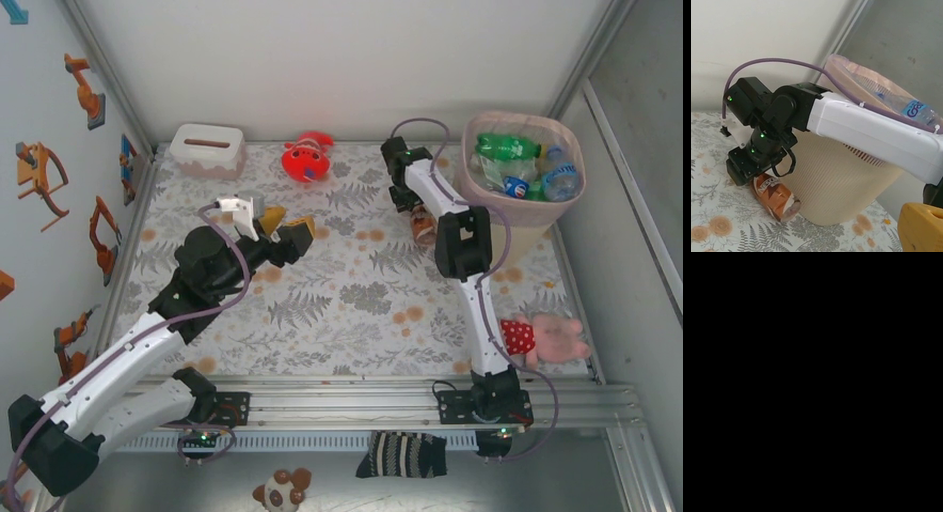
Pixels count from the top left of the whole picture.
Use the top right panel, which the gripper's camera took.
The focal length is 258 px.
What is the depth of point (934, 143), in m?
0.30
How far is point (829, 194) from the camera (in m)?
0.51
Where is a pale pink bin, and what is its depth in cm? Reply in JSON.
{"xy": [843, 180], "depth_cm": 49.0}
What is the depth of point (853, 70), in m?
0.62
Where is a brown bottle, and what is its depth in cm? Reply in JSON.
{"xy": [775, 196], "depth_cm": 50.6}
